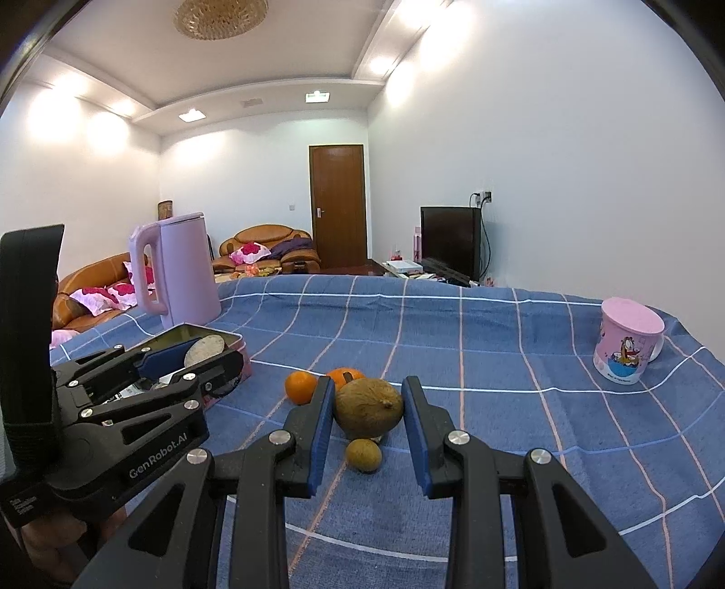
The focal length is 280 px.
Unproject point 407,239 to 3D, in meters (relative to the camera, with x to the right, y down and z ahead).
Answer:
(0.465, -0.797, 2.976)

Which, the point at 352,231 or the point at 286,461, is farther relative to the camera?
the point at 352,231

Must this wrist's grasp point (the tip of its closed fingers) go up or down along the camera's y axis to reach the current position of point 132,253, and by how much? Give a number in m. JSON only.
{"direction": "up", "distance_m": 0.135}

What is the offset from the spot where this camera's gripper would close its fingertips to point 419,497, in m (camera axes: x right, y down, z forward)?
(0.036, 0.092, 0.030)

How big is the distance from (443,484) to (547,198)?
4.634ft

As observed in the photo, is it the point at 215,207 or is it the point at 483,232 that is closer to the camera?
the point at 483,232

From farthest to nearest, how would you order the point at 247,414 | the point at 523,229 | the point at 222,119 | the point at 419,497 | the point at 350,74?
the point at 222,119 → the point at 350,74 → the point at 523,229 → the point at 247,414 → the point at 419,497

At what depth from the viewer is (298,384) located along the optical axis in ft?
0.850

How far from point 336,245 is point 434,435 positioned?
4.523 m

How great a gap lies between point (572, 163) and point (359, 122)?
13.316 feet

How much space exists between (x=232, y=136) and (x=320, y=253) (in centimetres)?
253.0

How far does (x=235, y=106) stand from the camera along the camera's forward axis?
295.6 centimetres

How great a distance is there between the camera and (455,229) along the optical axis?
5.526 ft

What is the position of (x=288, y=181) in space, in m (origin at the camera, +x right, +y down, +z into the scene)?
(-1.199, -2.053, 3.916)

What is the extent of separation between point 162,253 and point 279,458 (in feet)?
1.628

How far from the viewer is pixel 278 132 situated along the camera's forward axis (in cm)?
362.2

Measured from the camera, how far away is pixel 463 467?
0.208 feet

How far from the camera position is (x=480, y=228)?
5.156 ft

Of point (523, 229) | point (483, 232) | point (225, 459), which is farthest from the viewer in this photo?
point (483, 232)

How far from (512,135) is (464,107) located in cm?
58.7

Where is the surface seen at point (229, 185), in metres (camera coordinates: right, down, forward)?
(-2.138, -1.982, 3.689)

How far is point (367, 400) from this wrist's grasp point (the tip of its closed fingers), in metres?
0.024

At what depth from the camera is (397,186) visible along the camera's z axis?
10.015ft

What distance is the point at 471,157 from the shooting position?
1.568 meters

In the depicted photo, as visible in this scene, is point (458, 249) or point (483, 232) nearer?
point (483, 232)

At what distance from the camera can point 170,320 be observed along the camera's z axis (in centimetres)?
44.0

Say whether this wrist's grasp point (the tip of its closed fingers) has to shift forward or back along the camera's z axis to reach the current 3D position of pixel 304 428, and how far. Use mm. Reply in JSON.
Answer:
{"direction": "back", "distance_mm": 45}
